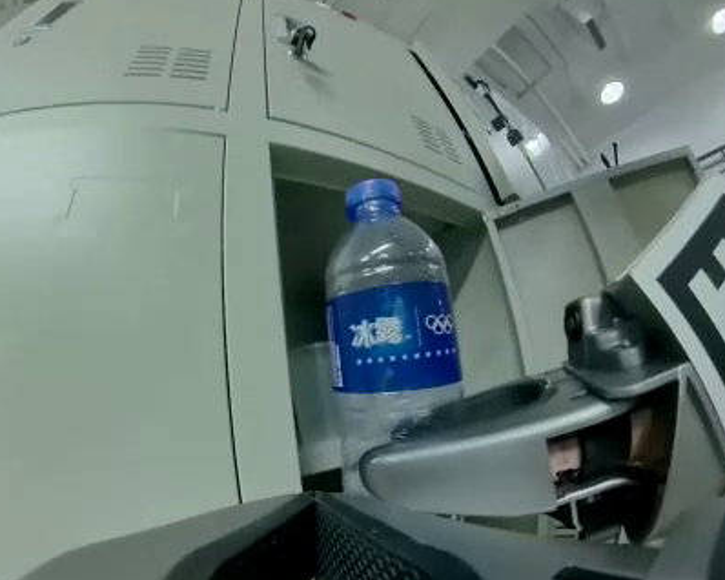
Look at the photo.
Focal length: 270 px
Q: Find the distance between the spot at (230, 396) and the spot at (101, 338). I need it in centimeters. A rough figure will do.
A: 6 centimeters.
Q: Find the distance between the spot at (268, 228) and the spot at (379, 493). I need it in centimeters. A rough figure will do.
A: 14 centimeters.
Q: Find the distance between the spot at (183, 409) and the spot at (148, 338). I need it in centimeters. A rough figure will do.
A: 4 centimeters.
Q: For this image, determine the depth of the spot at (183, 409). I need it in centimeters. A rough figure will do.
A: 9 centimeters.
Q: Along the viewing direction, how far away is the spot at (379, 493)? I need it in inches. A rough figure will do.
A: 4 inches.
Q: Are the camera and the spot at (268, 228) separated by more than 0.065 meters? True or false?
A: True.
